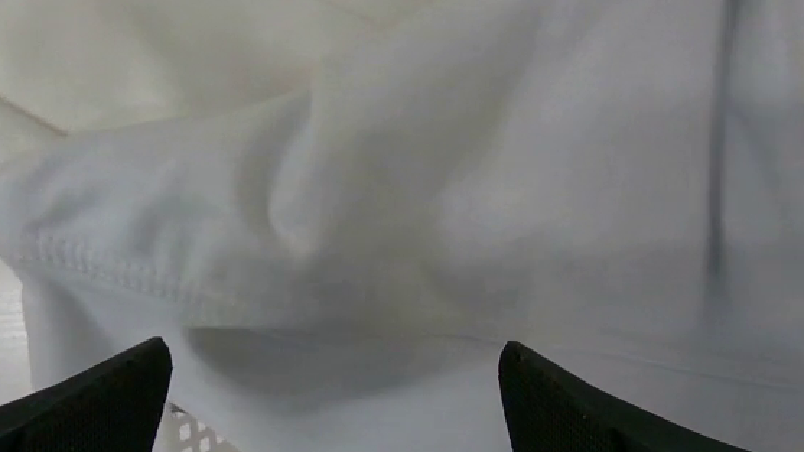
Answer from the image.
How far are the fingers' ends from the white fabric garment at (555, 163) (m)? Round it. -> 0.11 meters
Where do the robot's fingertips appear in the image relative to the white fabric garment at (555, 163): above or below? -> below
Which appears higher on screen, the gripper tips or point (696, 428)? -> the gripper tips
